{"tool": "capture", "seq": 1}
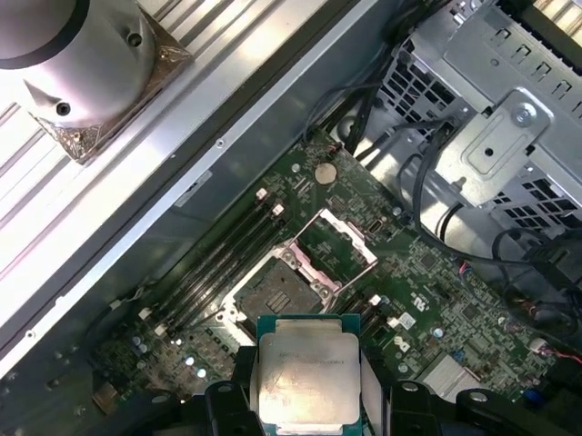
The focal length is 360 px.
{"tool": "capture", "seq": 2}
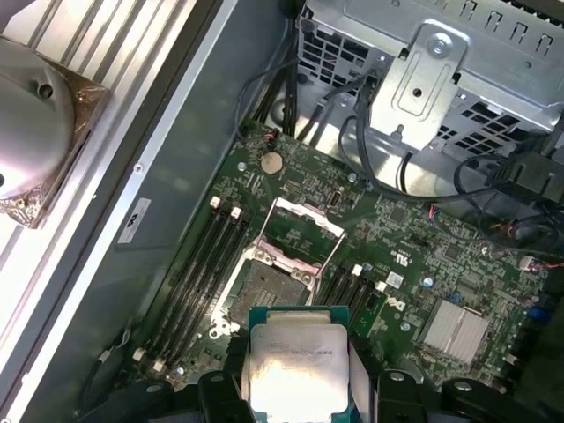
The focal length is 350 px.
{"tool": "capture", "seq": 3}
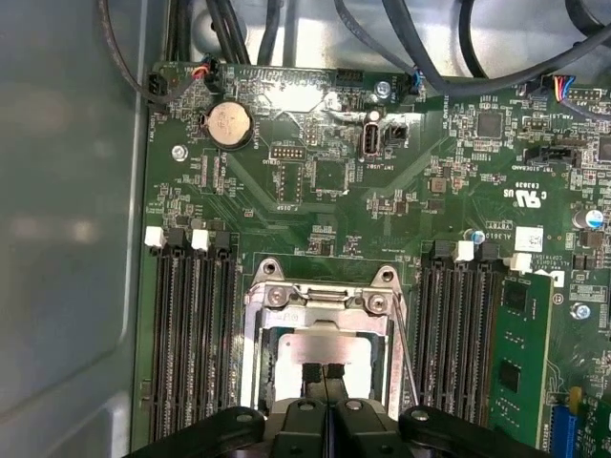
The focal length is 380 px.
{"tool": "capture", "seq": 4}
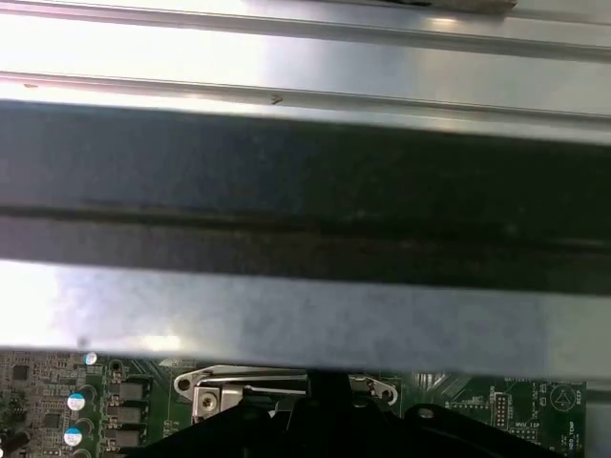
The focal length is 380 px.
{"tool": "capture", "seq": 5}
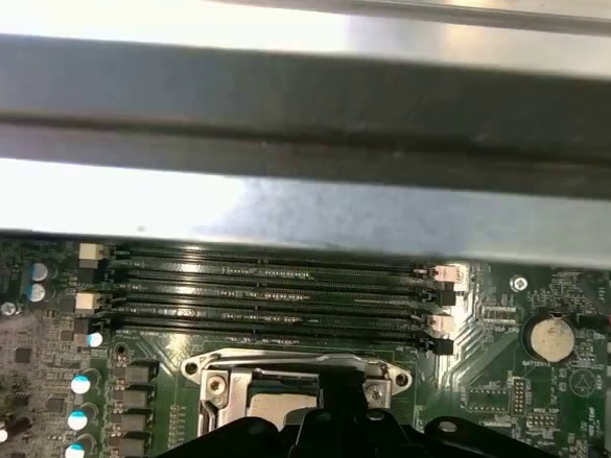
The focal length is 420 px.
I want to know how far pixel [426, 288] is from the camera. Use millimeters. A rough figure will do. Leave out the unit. 180
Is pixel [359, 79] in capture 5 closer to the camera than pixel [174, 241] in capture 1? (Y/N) Y
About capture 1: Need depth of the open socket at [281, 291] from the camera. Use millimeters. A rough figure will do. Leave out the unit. 325
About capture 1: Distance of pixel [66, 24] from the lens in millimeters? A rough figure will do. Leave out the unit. 266
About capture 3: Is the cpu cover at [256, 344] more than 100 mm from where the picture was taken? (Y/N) Y
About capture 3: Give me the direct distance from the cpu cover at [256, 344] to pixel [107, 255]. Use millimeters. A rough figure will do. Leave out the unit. 76
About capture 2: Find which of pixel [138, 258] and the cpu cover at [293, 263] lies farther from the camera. cpu cover at [293, 263]
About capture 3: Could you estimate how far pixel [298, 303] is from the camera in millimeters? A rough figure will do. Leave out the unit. 174
